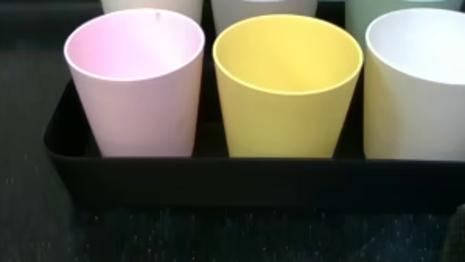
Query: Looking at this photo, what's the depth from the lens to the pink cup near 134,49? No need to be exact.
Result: 31 centimetres
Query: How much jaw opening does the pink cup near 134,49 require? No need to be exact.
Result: 7 centimetres
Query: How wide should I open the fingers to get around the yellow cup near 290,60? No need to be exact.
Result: 7 centimetres
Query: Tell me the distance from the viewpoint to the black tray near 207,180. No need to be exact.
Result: 27 centimetres
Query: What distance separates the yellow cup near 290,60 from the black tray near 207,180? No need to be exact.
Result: 9 centimetres
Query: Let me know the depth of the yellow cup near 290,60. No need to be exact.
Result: 30 centimetres
